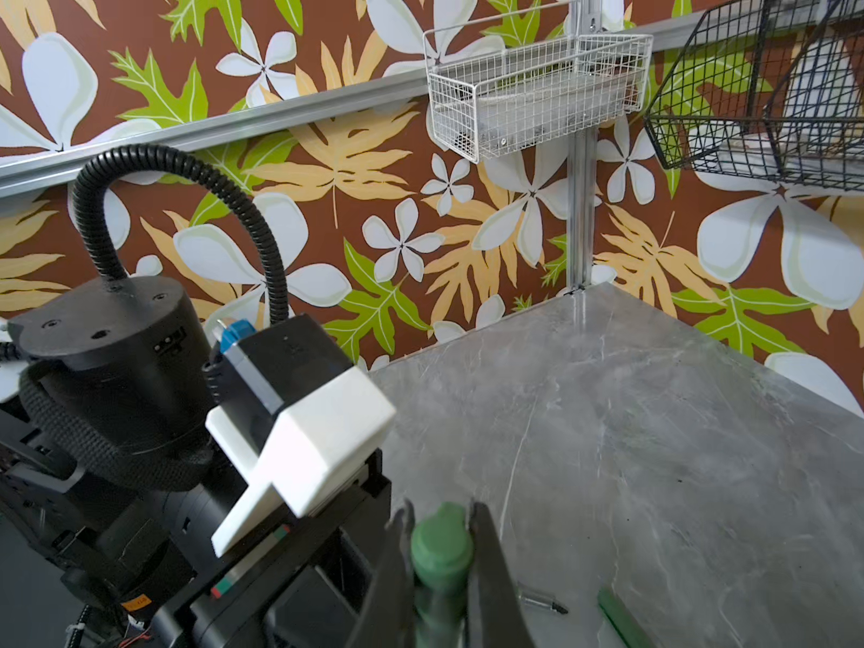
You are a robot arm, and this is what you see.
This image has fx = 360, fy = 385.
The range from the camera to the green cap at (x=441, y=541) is eight centimetres.
